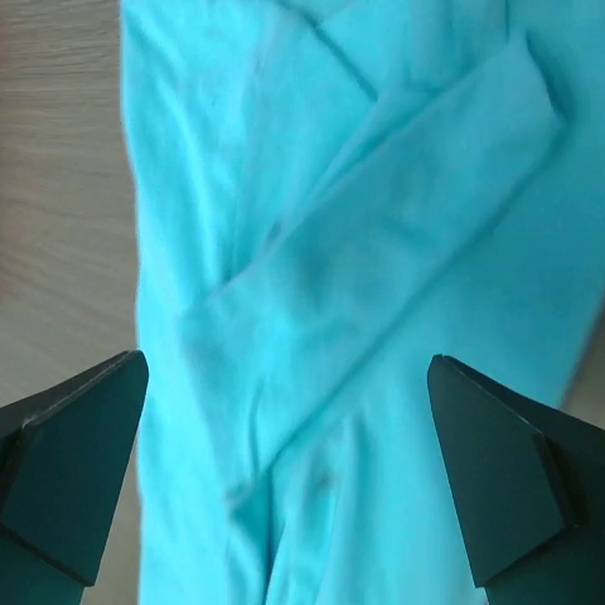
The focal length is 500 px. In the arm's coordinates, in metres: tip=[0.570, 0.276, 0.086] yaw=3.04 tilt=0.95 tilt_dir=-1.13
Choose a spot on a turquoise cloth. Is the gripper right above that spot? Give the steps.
Turquoise cloth: pixel (385, 185)
Spot straight below the gripper: (369, 335)
Gap right in the picture ≈ 0.007 m
Gap up in the picture ≈ 0.057 m
Picture right, in the arm's axes = (cos(yaw), sin(yaw)) = (cos(3.04), sin(3.04)) = (-0.995, 0.101)
Picture up, in the arm's axes = (-sin(yaw), cos(yaw)) = (-0.101, -0.995)
Move = gap right * picture right + gap up * picture up = 0.007 * (-0.995, 0.101) + 0.057 * (-0.101, -0.995) = (-0.013, -0.056) m
Target = tip + move = (0.570, 0.276) + (-0.013, -0.056) = (0.557, 0.220) m
Distance to move = sqrt((-0.013)^2 + (-0.056)^2) = 0.057 m
Lined up (within 0.02 m)? 0.057 >= 0.02, so no
